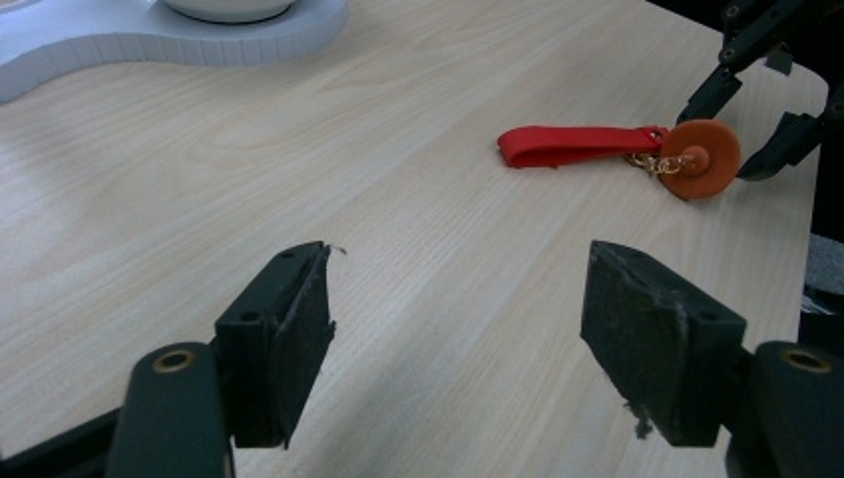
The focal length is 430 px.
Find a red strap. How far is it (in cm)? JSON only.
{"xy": [552, 146], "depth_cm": 22.5}
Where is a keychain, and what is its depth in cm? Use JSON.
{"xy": [689, 154], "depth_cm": 22.2}
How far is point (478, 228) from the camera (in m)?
0.198
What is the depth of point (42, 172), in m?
0.177
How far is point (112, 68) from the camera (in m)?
0.226
